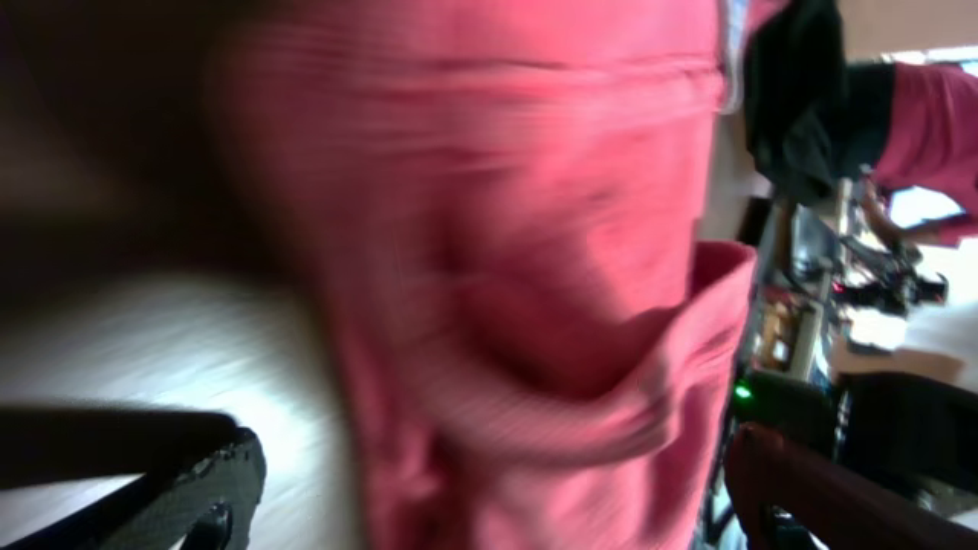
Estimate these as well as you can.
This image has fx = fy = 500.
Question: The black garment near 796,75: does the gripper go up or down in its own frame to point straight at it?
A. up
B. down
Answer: A

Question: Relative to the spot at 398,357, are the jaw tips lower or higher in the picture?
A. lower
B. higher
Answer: A

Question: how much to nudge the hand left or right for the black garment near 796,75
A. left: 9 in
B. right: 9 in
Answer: B

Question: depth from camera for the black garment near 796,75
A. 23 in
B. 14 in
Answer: B

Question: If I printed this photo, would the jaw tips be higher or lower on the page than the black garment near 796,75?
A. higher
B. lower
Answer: B

